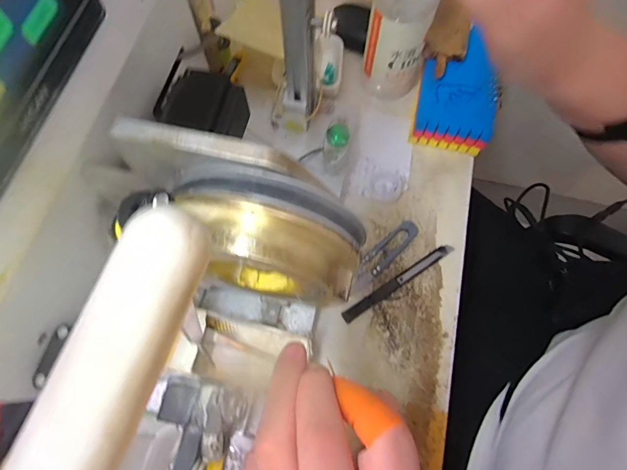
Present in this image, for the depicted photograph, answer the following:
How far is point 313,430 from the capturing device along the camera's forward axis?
154 millimetres

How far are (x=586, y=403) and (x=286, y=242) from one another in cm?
26.0

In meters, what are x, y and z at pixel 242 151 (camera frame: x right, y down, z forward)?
(-0.034, -0.041, 0.181)

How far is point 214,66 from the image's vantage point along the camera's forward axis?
438 millimetres

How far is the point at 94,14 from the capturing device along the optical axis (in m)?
0.182

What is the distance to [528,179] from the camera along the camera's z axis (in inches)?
37.91

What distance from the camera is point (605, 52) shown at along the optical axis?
0.277 metres

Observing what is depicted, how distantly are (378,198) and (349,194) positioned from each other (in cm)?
3.1

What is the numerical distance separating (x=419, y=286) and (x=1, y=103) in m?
0.332

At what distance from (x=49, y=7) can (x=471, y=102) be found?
0.367 metres

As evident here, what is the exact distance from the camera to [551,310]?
1.615ft

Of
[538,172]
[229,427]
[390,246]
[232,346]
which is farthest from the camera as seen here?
[538,172]

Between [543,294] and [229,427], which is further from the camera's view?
[543,294]

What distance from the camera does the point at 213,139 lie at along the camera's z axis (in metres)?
0.182

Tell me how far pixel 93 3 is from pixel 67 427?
0.619ft

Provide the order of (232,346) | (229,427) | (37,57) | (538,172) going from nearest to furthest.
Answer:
(37,57) → (229,427) → (232,346) → (538,172)

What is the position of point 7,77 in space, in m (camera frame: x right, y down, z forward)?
(-0.120, -0.062, 0.146)

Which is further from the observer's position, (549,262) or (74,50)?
(549,262)

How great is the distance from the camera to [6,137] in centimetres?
15.0

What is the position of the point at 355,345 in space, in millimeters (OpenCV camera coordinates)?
(39, 102, 346)

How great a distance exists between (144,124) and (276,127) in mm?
227

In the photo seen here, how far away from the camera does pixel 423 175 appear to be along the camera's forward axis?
406 millimetres

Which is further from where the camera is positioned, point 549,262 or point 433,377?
point 549,262
